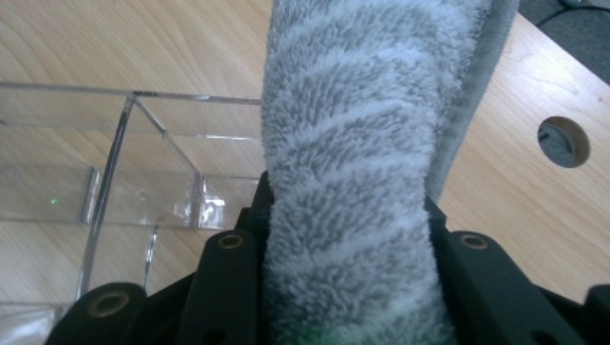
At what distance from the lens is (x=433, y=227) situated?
7.7 cm

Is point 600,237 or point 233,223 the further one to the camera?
point 600,237

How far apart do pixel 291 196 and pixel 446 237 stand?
38 mm

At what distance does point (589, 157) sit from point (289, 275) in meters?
0.337

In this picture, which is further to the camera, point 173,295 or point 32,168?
point 32,168

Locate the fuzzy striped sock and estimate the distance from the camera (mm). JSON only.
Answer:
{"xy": [360, 144], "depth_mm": 67}

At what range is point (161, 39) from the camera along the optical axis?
0.270 metres

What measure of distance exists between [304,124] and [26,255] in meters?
0.253

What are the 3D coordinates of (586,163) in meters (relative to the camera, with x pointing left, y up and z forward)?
(-0.252, 0.008, 0.278)

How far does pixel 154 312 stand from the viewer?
0.200 feet

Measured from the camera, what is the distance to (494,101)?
11.28 inches

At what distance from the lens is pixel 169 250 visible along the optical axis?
0.744 feet

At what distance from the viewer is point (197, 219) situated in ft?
0.768

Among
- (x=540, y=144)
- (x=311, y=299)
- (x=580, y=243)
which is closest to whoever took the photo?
(x=311, y=299)

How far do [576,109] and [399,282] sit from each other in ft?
1.115

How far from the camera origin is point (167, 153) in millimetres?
245

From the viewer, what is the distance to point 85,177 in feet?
0.769

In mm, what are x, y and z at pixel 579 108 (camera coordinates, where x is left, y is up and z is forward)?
(-259, 60, 293)
